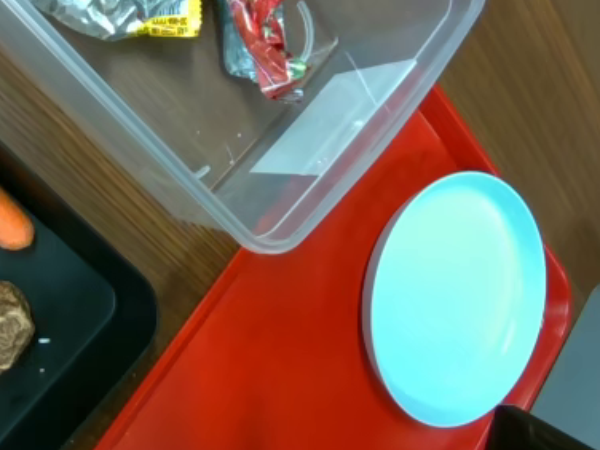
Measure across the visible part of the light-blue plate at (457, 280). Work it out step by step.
Actual span ≈ 18.4 cm
Edges: (453, 174), (453, 425)
Span in pixels = 425 − 174 = 251 px
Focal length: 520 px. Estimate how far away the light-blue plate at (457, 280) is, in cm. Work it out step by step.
Distance from the camera = focal length × actual span / span in pixels = 520 × 18.4 / 251 = 38.1 cm
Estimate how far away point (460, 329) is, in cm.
40.0
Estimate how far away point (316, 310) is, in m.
0.34
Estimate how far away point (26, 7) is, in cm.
15.8
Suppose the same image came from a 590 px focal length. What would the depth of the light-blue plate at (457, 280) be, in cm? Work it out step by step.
Distance from the camera = focal length × actual span / span in pixels = 590 × 18.4 / 251 = 43.3 cm
